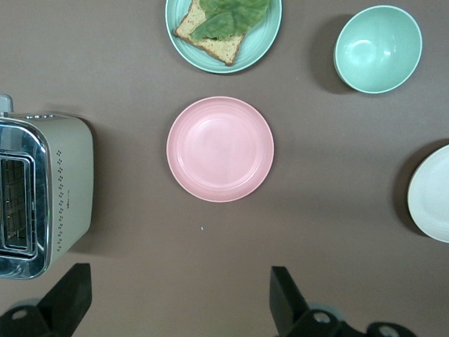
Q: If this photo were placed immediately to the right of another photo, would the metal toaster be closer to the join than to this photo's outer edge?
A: yes
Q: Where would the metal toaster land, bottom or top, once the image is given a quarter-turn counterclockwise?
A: bottom
